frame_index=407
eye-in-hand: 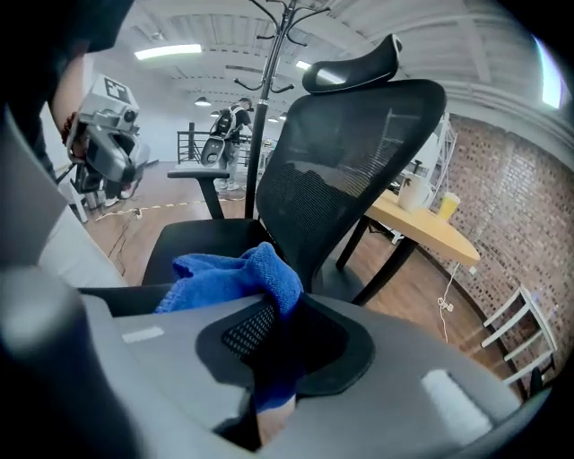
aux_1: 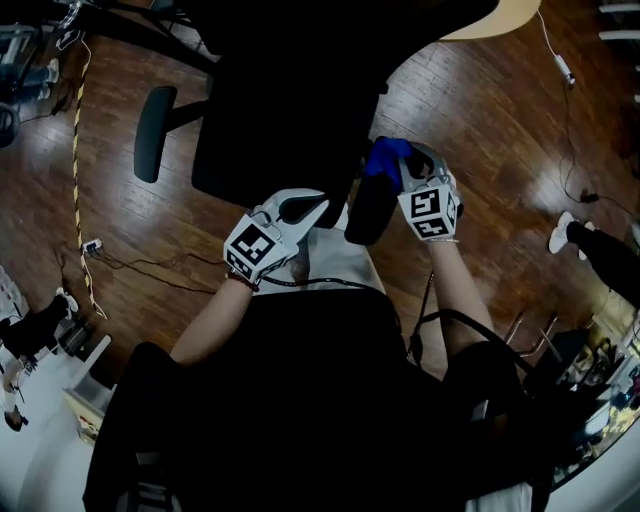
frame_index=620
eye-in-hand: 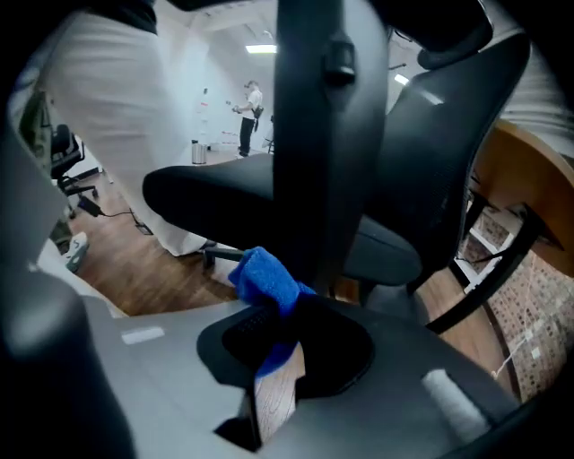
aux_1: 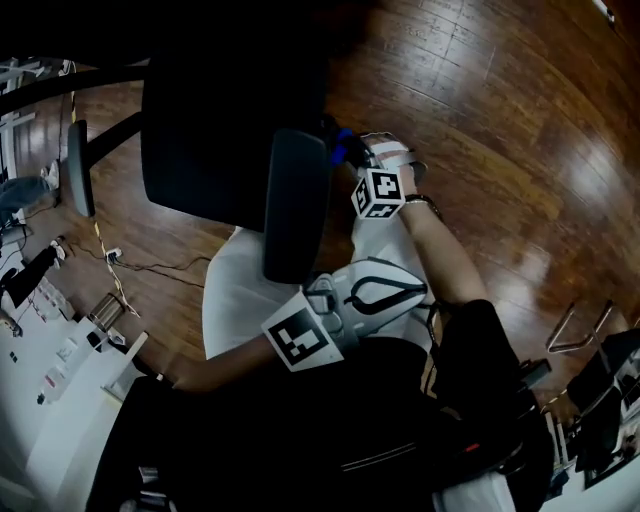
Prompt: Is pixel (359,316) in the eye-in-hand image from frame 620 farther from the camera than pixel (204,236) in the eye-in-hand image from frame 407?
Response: no

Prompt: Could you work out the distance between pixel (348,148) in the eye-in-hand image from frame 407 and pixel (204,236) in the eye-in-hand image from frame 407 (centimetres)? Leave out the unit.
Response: 55.6

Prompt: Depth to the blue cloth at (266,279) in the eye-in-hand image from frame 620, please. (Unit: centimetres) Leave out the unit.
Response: 9.4

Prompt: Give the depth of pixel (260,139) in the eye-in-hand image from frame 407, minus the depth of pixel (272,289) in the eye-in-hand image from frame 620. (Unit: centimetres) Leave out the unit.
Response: 48.3

